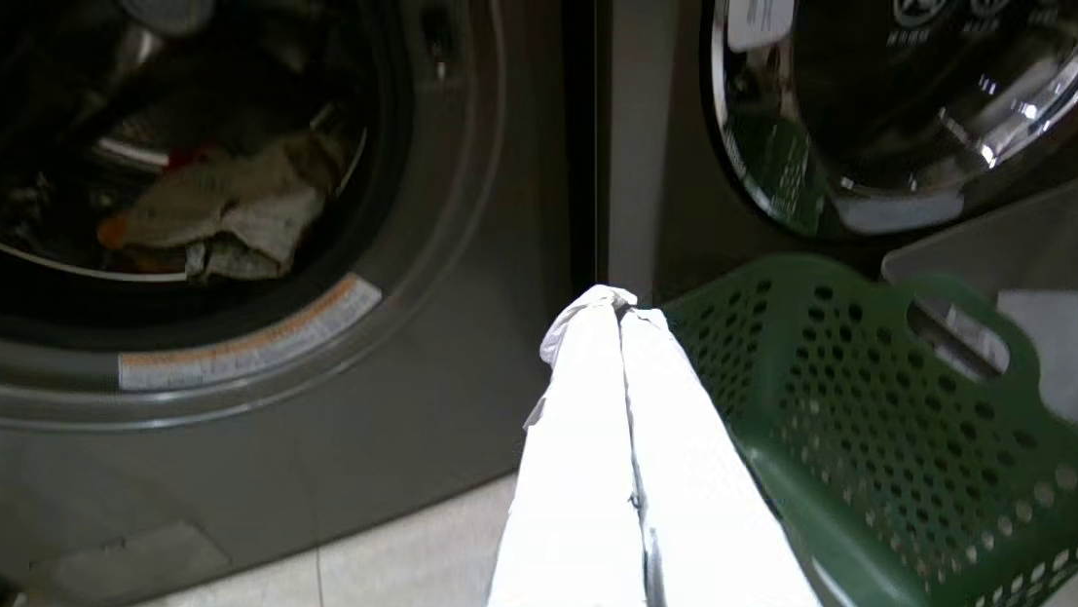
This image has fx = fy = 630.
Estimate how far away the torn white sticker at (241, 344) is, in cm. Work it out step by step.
Physical size: about 22.8 cm
Edges: (121, 386), (381, 296)
Size in pixels = sqrt((381 - 121)^2 + (386 - 296)^2) = 275 px
Distance from the camera = focal length * physical size / size in pixels = 630 * 22.8 / 275 = 52.2 cm
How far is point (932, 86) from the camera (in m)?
0.571
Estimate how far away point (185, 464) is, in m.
0.598
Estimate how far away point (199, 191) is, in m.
0.571
